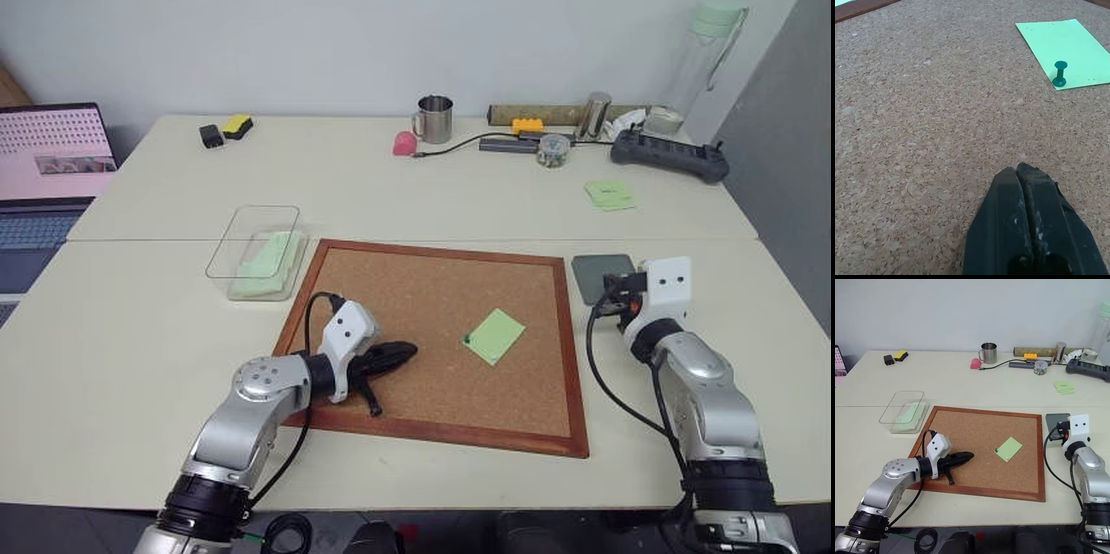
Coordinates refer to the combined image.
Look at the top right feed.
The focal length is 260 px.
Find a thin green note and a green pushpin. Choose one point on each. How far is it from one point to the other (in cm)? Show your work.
Thin green note: pixel (1068, 44), depth: about 17.4 cm
Green pushpin: pixel (1060, 72), depth: about 13.9 cm
Offset across the image: about 3.4 cm
Depth offset = 17.4 - 13.9 = 3.5 cm
Total distance = sqrt(offset across the image^2 + depth offset^2) = sqrt(3.4^2 + 3.5^2) = 4.9 cm
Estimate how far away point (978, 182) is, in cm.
10.4
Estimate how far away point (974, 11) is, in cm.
19.4
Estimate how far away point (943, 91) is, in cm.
13.6
